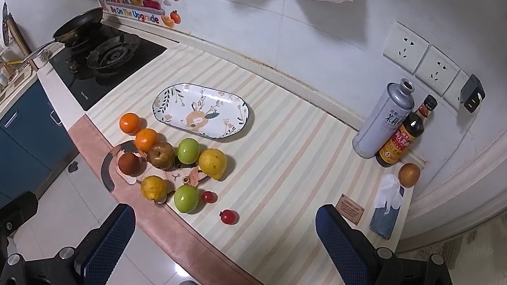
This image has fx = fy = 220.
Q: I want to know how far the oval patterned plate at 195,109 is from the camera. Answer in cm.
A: 62.4 cm
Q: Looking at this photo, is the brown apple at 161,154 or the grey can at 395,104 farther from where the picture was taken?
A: the brown apple
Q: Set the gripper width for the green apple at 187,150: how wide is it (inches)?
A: 2.0 in
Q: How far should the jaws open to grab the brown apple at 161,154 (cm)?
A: 6.4 cm
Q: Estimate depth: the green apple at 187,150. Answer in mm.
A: 503 mm
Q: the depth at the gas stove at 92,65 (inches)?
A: 29.4 in
